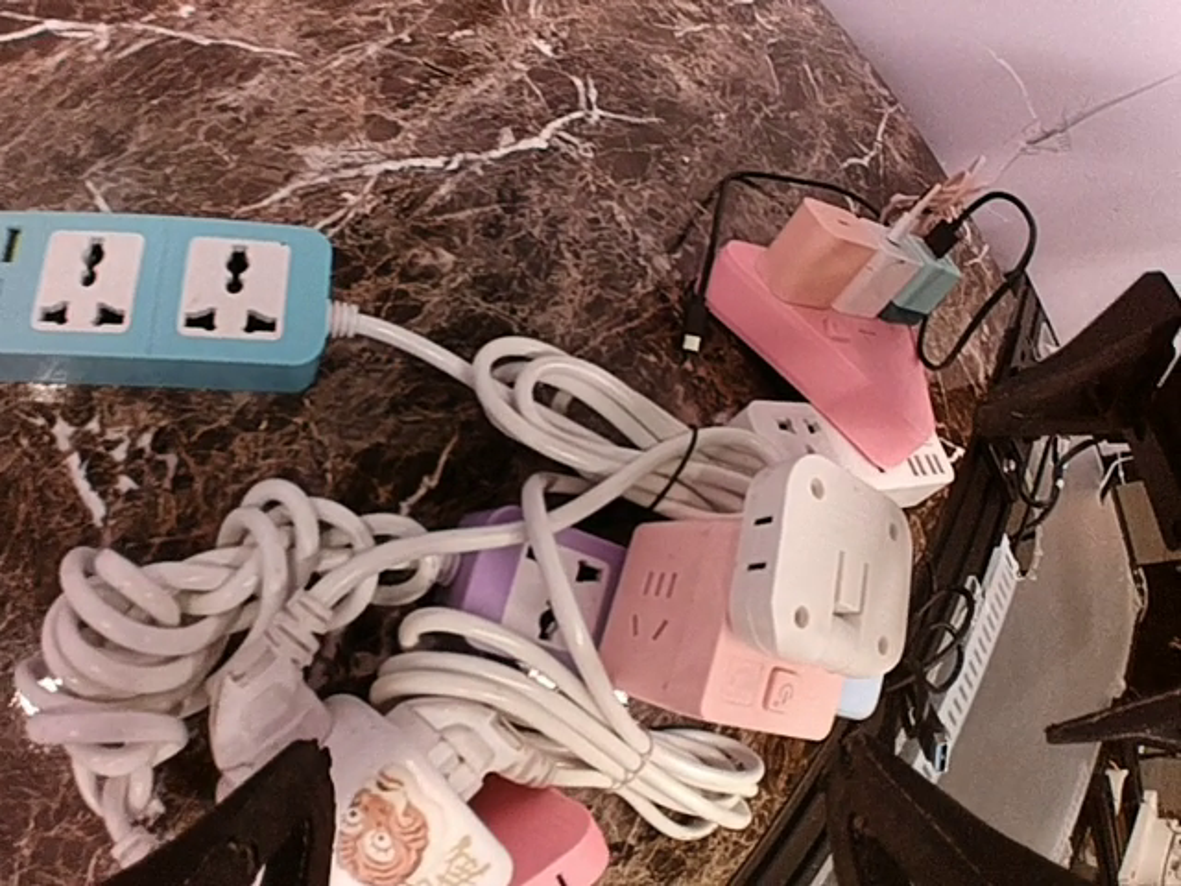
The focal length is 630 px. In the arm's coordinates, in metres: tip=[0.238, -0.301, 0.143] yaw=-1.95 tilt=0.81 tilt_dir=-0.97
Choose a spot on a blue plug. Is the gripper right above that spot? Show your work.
Blue plug: pixel (113, 299)
Spot straight below the gripper: (432, 701)
Offset right in the picture ≈ -0.105 m
Offset up in the picture ≈ 0.112 m
Picture right, in the arm's axes = (cos(yaw), sin(yaw)) = (cos(-1.95), sin(-1.95)) = (-0.370, -0.929)
Picture up, in the arm's axes = (-sin(yaw), cos(yaw)) = (0.929, -0.370)
Move = offset right × picture right + offset up × picture up = -0.105 × (-0.370, -0.929) + 0.112 × (0.929, -0.370) = (0.143, 0.056) m
New position = tip + move = (0.238, -0.301) + (0.143, 0.056) = (0.381, -0.245) m
Distance to move = √(0.143² + 0.056²) = 0.154 m
Lined up (within 0.02 m)? 0.154 ≥ 0.02, so no
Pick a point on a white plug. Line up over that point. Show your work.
White plug: pixel (822, 571)
Spot straight below the gripper: (432, 701)
Offset right in the picture ≈ 0.085 m
Offset up in the picture ≈ 0.034 m
Picture right, in the arm's axes = (cos(yaw), sin(yaw)) = (cos(-1.95), sin(-1.95)) = (-0.370, -0.929)
Picture up, in the arm's axes = (-sin(yaw), cos(yaw)) = (0.929, -0.370)
Move = offset right × picture right + offset up × picture up = 0.085 × (-0.370, -0.929) + 0.034 × (0.929, -0.370) = (0.000, -0.092) m
New position = tip + move = (0.238, -0.301) + (0.000, -0.092) = (0.238, -0.393) m
Distance to move = √(0.000² + (-0.092)²) = 0.092 m
Lined up before the move (within 0.02 m)? 0.092 ≥ 0.02, so no
